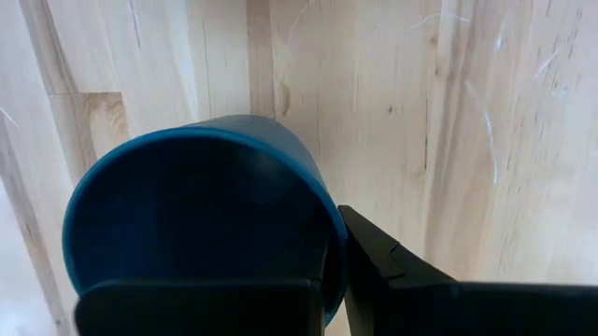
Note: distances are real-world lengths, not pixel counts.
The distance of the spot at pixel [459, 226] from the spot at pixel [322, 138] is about 4.1in.
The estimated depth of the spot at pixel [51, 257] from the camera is 8.1in.
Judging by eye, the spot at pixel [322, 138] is 6.9in from the camera.
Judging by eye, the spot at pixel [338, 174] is 7.2in from the camera.
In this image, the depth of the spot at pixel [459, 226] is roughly 7.5in.
